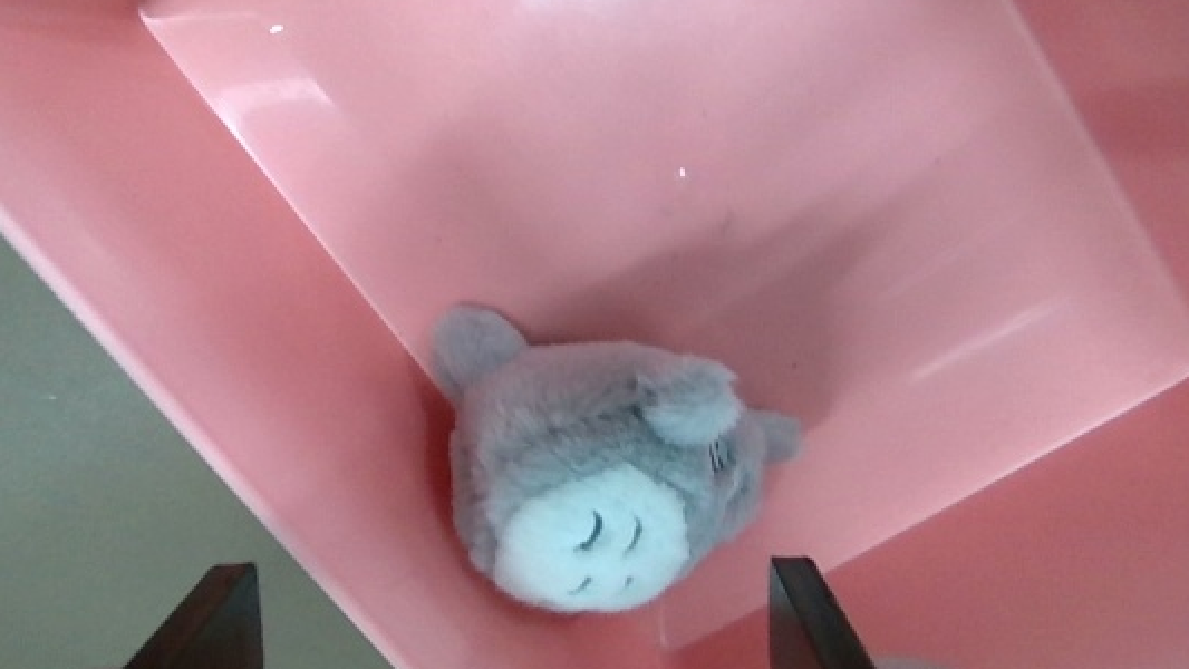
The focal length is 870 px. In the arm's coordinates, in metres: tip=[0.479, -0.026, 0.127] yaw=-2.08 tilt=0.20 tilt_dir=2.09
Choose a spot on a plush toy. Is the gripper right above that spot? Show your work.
Plush toy: pixel (607, 458)
Going straight down, the gripper lands at: (554, 414)
Offset right in the image ~ 0.015 m
Offset up in the image ~ -0.008 m
Image right, in the arm's axes = (cos(yaw), sin(yaw)) = (cos(-2.08), sin(-2.08)) = (-0.487, -0.873)
Image up, in the arm's axes = (-sin(yaw), cos(yaw)) = (0.873, -0.487)
Move = offset right * image right + offset up * image up = 0.015 * (-0.487, -0.873) + (-0.008) * (0.873, -0.487) = (-0.014, -0.009) m
New position = tip + move = (0.479, -0.026) + (-0.014, -0.009) = (0.465, -0.035) m
Distance to move = sqrt((-0.014)**2 + (-0.009)**2) = 0.017 m
Lined up (within 0.02 m)? 0.017 < 0.02, so yes
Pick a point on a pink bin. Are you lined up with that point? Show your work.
Pink bin: pixel (830, 56)
Going straight down, the gripper lands at: (554, 414)
Offset right in the image ~ 0.077 m
Offset up in the image ~ 0.088 m
Image right, in the arm's axes = (cos(yaw), sin(yaw)) = (cos(-2.08), sin(-2.08)) = (-0.487, -0.873)
Image up, in the arm's axes = (-sin(yaw), cos(yaw)) = (0.873, -0.487)
Move = offset right * image right + offset up * image up = 0.077 * (-0.487, -0.873) + 0.088 * (0.873, -0.487) = (0.039, -0.110) m
New position = tip + move = (0.479, -0.026) + (0.039, -0.110) = (0.518, -0.136) m
Distance to move = sqrt(0.039**2 + (-0.110)**2) = 0.117 m
Lined up (within 0.02 m)? 0.117 >= 0.02, so no
